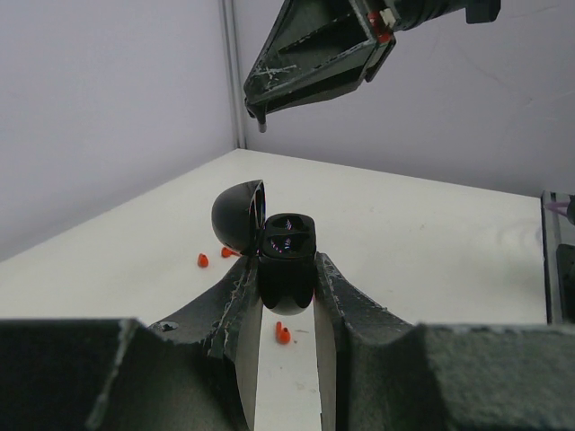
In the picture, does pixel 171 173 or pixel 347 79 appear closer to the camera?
pixel 347 79

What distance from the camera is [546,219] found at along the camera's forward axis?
1.893 feet

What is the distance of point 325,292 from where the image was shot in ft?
0.328

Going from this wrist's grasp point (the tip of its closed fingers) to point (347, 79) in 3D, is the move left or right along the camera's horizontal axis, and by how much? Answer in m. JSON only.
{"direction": "right", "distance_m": 0.040}

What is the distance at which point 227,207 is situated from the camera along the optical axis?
0.404 feet

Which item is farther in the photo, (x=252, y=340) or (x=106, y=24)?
(x=106, y=24)

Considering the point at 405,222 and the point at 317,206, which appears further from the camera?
the point at 317,206

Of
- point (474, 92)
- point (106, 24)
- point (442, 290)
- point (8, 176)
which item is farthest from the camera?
point (474, 92)

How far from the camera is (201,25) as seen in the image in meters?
0.793

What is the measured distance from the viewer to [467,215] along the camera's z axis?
23.49 inches

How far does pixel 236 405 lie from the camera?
0.266ft

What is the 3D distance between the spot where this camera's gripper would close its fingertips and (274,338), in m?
0.261

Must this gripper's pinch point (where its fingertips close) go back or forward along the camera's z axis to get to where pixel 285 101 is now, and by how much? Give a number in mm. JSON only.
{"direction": "forward", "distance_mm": 83}

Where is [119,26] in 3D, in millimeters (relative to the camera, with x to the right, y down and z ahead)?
(-304, -349, 632)

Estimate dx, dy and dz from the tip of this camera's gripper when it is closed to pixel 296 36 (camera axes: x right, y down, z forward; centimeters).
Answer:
(0.5, -13.0, 6.5)

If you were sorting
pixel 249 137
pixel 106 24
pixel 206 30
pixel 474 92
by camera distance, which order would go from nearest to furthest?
pixel 106 24 → pixel 474 92 → pixel 206 30 → pixel 249 137

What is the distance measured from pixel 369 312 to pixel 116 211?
0.672 m

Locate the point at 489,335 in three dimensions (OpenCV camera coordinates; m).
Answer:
(0.019, 0.011, 0.033)

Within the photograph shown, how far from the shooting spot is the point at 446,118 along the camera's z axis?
702 mm

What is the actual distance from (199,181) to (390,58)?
47.3cm

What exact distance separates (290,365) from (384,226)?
11.94 inches

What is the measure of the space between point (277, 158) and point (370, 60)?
666 mm

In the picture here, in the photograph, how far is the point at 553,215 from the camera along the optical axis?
1.917ft

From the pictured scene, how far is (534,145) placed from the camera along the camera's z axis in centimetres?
64.6

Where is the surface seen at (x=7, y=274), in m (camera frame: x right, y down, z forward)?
(-0.405, 0.080, 0.503)

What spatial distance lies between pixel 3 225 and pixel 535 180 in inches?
36.64
